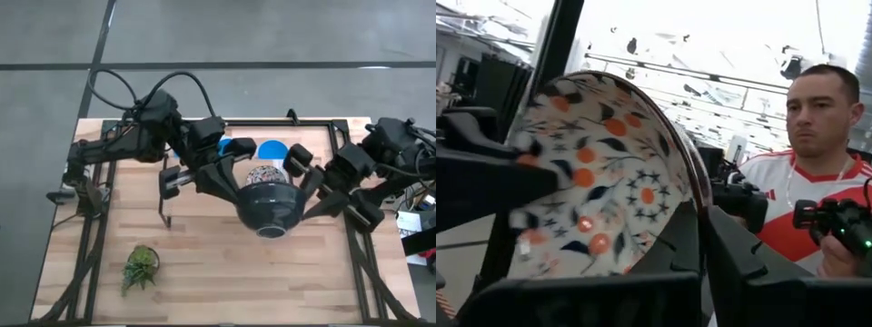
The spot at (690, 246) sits 72 millimeters from the camera.
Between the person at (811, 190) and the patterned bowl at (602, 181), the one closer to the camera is the patterned bowl.
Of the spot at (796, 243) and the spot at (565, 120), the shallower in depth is the spot at (565, 120).
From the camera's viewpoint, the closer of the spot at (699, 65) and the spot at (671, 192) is the spot at (671, 192).
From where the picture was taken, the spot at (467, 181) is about 165 millimeters away.
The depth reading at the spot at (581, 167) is 184 millimeters.
